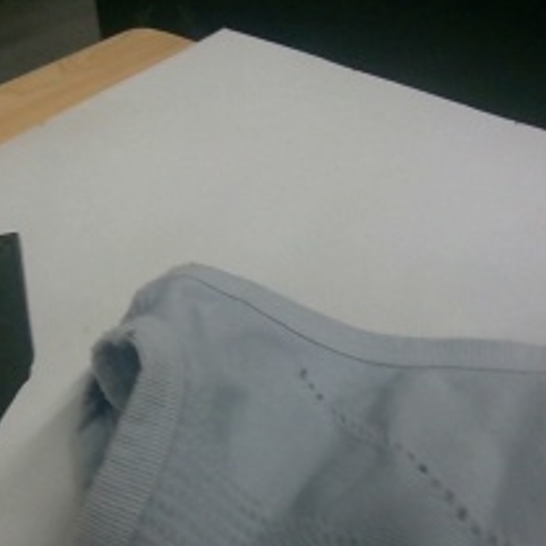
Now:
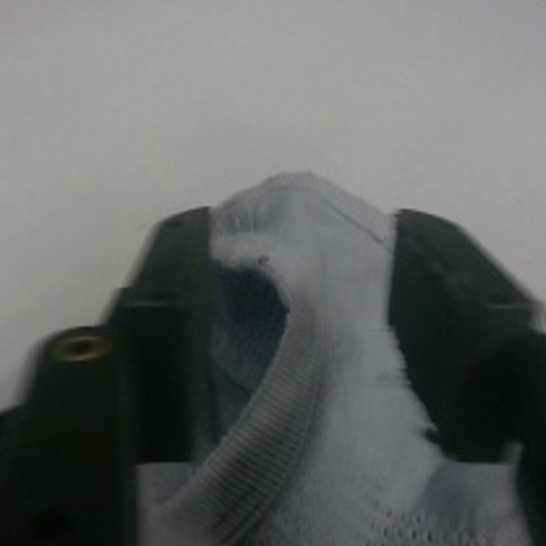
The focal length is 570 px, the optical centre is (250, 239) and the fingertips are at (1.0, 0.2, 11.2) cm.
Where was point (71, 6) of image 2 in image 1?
[28, 162]
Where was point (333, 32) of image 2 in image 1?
[246, 150]
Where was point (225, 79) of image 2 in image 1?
[155, 200]
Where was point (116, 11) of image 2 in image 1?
[64, 161]
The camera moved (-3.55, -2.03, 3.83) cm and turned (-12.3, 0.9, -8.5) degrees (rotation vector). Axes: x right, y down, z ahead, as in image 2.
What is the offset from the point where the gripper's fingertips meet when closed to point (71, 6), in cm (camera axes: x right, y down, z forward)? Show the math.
Match in image 1: (28, 162)
Lens distortion: small
Without the rotation = (28, 162) rotated by (12.3, -0.9, 8.5) degrees = (28, -5)
Shift in x = 28 - 71 = -43 px
Pixels from centre = 28 - 250 = -222 px
Depth = (focal length · move right - pixels from centre · move ahead) / shift = (570 · (-3.55) - (-222) · 3.83) / (-43) = (-2023.5 - (-850.26)) / (-43) = -1173.24 / (-43) = 27.3 cm
Right of the camera = (x - centre x) · depth / focal length = (71 - 250) · 27.3 / 570 = -8.6 cm
Down from the camera = (y - centre y) · depth / focal length = (6 - 239) · 27.3 / 570 = -11.2 cm
From the fingertips = (right, down, depth) - fingertips = (-8.6, -11.2, 27.3) - (1.0, 0.2, 11.2) = (-9.6, -11.4, 16.1) cm
Between the fingers? no
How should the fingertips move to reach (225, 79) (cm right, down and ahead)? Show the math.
Match in image 1: (155, 200)
Lens distortion: small
Without the rotation = (155, 200) rotated by (12.3, -0.9, 8.5) degrees = (158, 58)
Shift in x = 158 - 225 = -67 px
Pixels from centre = 158 - 250 = -92 px
Depth = (focal length · move right - pixels from centre · move ahead) / shift = (570 · (-3.55) - (-92) · 3.83) / (-67) = (-2023.5 - (-352.36)) / (-67) = -1671.14 / (-67) = 24.9 cm
Right of the camera = (x - centre x) · depth / focal length = (225 - 250) · 24.9 / 570 = -1.1 cm
Down from the camera = (y - centre y) · depth / focal length = (79 - 239) · 24.9 / 570 = -7.0 cm
From the fingertips = (right, down, depth) - fingertips = (-1.1, -7.0, 24.9) - (1.0, 0.2, 11.2) = (-2.1, -7.2, 13.7) cm
Between the fingers? no
